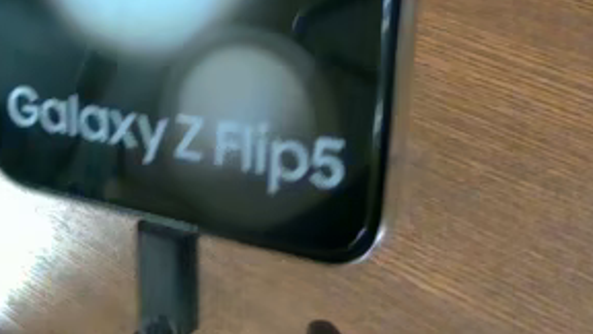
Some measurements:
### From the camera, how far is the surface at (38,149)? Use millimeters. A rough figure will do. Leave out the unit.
108

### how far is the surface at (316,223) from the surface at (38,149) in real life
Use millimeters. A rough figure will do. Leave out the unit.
49

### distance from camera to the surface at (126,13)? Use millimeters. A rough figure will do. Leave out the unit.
94

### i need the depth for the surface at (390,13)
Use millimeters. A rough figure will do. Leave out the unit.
83

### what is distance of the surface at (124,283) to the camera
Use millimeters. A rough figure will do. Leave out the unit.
355

